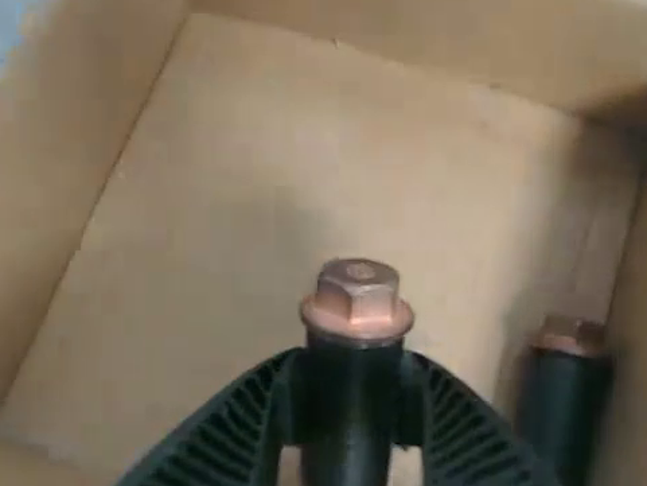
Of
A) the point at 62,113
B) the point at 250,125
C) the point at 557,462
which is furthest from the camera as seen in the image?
the point at 250,125

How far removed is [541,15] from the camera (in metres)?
0.14

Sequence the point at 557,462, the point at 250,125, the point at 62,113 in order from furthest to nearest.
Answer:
1. the point at 250,125
2. the point at 62,113
3. the point at 557,462

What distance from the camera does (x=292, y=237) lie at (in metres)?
0.18

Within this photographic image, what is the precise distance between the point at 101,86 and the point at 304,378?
10.4 centimetres

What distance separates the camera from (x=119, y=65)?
0.18 metres

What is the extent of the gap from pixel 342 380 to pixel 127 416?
84 millimetres

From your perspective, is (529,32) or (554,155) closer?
(529,32)

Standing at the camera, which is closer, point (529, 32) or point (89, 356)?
point (529, 32)

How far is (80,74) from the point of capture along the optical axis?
0.532ft

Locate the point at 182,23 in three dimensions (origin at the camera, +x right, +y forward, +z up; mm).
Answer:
(-45, 199, 70)

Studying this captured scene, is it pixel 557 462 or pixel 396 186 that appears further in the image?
pixel 396 186

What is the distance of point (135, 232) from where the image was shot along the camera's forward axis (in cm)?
18.6

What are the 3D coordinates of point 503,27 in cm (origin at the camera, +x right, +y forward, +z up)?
(4.7, 15.5, 5.6)

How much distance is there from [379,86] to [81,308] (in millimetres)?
110

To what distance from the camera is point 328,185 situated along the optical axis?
183 mm

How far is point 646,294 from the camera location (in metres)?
0.14

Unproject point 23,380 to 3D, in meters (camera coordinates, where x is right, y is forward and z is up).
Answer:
(-0.082, 0.175, -0.038)

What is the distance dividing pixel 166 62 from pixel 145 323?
82mm

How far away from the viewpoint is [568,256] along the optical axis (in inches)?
6.59

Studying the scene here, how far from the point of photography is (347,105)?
0.622ft

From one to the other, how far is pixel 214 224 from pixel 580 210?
0.11 metres

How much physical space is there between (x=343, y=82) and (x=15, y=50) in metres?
0.09
